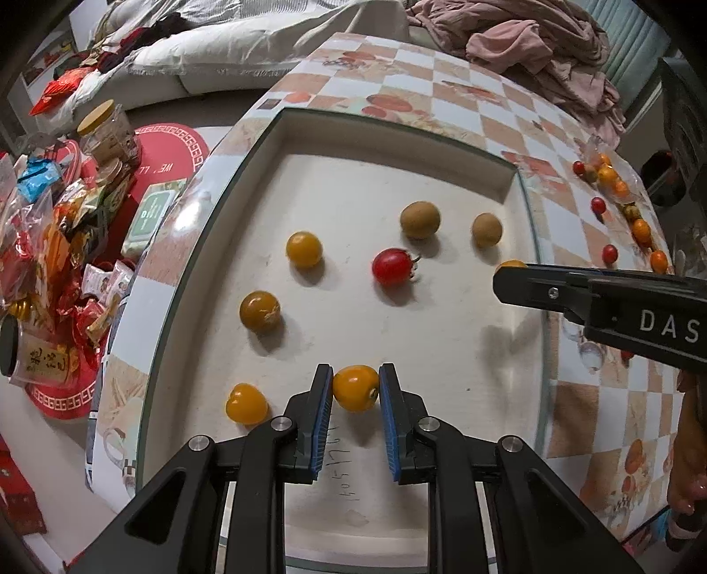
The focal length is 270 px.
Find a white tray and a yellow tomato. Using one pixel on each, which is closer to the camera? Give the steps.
White tray: pixel (353, 186), depth ≈ 19.3 cm
Yellow tomato: pixel (355, 387), depth ≈ 11.2 cm
Compare the depths: 11.2 < 19.3
Closer to the camera: yellow tomato
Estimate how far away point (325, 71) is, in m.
0.270
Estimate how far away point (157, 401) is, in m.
0.105
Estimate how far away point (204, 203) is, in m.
0.181
